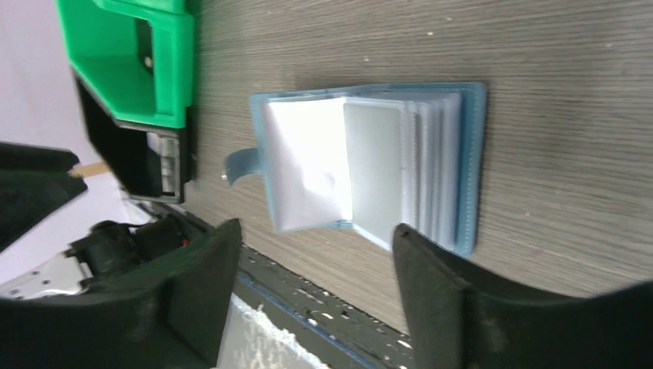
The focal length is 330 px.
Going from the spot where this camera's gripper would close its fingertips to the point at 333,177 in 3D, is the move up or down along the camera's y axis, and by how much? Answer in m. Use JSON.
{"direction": "up", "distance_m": 0.026}

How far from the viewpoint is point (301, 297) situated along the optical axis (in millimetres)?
366

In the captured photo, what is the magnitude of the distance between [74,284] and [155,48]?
317mm

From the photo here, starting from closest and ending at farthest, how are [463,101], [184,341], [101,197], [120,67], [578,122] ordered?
[184,341], [578,122], [463,101], [120,67], [101,197]

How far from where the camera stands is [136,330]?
66 mm

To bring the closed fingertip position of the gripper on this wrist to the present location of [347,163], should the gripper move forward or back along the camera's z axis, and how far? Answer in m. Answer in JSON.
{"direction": "forward", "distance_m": 0.073}

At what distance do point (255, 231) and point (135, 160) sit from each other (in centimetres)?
23.5

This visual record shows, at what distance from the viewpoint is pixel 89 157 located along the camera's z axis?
0.701m

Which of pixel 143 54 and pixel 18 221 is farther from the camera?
pixel 143 54

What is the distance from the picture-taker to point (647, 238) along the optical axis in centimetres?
14.5

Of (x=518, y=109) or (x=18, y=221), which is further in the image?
(x=18, y=221)

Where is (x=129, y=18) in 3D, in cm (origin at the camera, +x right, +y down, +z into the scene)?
(-23.9, -21.2, 40.9)

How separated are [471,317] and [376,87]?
0.548ft

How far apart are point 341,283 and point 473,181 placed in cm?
16.8

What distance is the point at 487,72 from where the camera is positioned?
0.550 ft

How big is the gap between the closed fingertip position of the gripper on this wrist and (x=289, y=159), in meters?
0.092

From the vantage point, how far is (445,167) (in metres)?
0.181

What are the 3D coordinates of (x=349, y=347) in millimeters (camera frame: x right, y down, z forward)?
(28, 158, 331)

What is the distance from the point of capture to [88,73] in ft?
1.273

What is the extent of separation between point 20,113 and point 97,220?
0.256 meters

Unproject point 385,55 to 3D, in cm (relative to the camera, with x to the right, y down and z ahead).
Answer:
(3.9, -8.2, 20.3)

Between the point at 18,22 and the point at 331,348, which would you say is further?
the point at 18,22

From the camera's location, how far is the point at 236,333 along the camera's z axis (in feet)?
1.782

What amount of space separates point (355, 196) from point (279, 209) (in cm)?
5.5

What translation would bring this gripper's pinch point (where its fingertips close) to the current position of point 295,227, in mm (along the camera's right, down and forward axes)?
(-17, 10, 93)

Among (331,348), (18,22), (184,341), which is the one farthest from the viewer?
(18,22)

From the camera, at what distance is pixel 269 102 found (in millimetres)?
221
